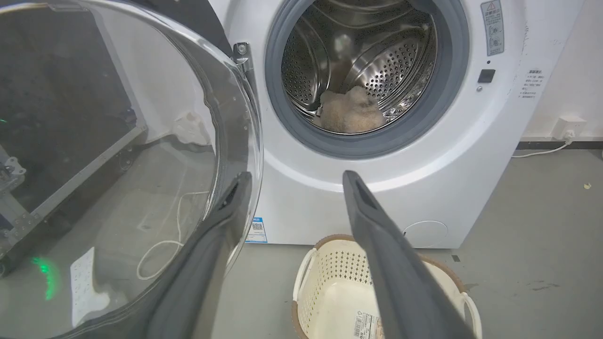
Please report the distance between the lens and pixel (366, 137).
A. 28.1 cm B. 94.4 cm C. 51.5 cm D. 15.3 cm
C
Of pixel (551, 184) and pixel (330, 194), is the latter farther from the camera?
A. Yes B. No
B
What depth does the camera see pixel (481, 122) at?
A. 41.7 cm B. 13.1 cm C. 23.4 cm
A
What is the depth value of pixel (492, 315)?
A. 87.6 cm B. 50.5 cm
B
